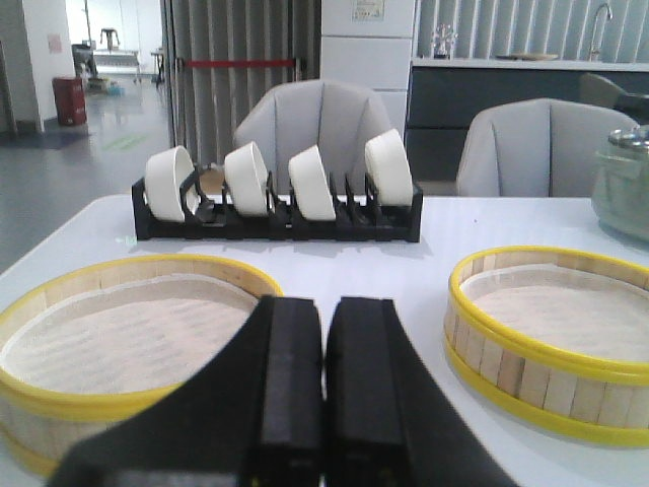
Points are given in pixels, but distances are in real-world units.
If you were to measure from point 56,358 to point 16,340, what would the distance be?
0.114 feet

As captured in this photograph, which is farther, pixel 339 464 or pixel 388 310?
pixel 388 310

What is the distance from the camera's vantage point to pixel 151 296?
493 mm

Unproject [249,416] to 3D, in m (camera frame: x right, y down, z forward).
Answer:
(-0.011, 0.029, 0.074)

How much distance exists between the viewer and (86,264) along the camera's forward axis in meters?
0.63

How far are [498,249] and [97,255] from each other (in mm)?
496

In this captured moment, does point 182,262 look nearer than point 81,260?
Yes

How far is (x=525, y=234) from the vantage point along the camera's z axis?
765 mm

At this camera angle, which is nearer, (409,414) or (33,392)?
(409,414)

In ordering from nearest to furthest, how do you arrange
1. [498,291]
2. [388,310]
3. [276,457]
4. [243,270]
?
[276,457] → [388,310] → [243,270] → [498,291]

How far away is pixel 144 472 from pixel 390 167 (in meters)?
0.66

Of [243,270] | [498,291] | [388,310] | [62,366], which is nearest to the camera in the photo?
[388,310]

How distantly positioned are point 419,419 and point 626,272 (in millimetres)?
510

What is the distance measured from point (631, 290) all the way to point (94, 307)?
1.696 ft

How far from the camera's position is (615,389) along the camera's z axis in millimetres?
345

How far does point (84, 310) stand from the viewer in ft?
1.52

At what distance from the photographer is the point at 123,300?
484 millimetres

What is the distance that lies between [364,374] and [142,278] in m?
0.46

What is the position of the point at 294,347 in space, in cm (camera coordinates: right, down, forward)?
(-0.6, 2.4, 9.5)

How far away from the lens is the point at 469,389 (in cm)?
41.7

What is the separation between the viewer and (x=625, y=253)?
703 millimetres

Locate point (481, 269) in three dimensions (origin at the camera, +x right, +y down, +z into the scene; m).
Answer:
(0.163, 0.050, 0.521)

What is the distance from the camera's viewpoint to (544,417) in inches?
14.54
